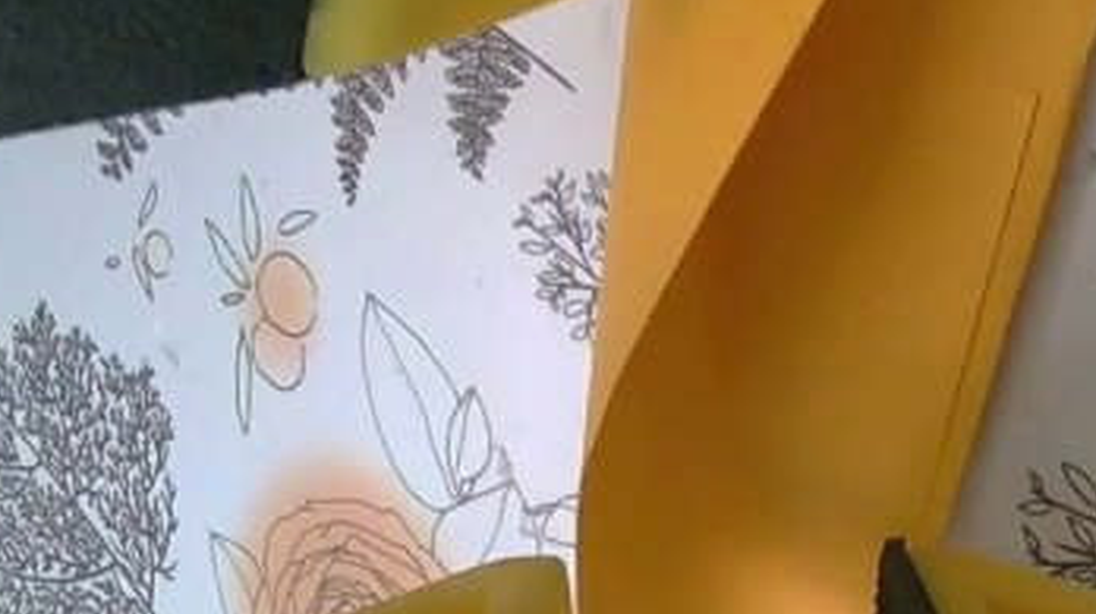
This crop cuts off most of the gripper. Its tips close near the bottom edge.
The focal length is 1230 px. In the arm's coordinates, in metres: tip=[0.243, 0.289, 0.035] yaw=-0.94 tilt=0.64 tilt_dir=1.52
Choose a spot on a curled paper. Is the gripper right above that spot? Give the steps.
Curled paper: at (801, 266)
Going straight down, the gripper lands at: (846, 517)
Offset right in the image ≈ -0.003 m
Offset up in the image ≈ 0.023 m
Image right, in the arm's axes = (cos(yaw), sin(yaw)) = (cos(-0.94), sin(-0.94)) = (0.590, -0.808)
Image up, in the arm's axes = (-sin(yaw), cos(yaw)) = (0.808, 0.590)
Move = offset right × image right + offset up × image up = -0.003 × (0.590, -0.808) + 0.023 × (0.808, 0.590) = (0.017, 0.016) m
New position = tip + move = (0.243, 0.289) + (0.017, 0.016) = (0.260, 0.305) m
Length of the move = √(0.017² + 0.016²) = 0.023 m
Lined up (within 0.02 m)? 0.023 ≥ 0.02, so no
